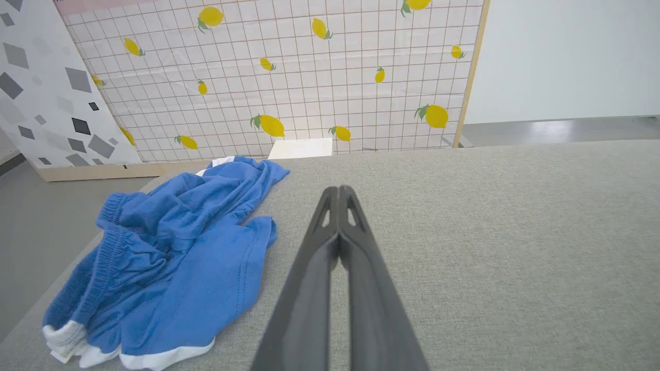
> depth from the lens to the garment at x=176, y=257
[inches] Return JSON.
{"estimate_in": 9.3}
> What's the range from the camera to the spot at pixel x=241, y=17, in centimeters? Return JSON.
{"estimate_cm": 70.5}
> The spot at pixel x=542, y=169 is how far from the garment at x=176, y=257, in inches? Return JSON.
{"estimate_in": 18.2}
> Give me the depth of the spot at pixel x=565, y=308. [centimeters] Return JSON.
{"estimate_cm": 18.9}
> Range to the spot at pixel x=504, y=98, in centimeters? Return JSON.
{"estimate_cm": 100.1}
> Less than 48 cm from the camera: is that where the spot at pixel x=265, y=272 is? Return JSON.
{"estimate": true}
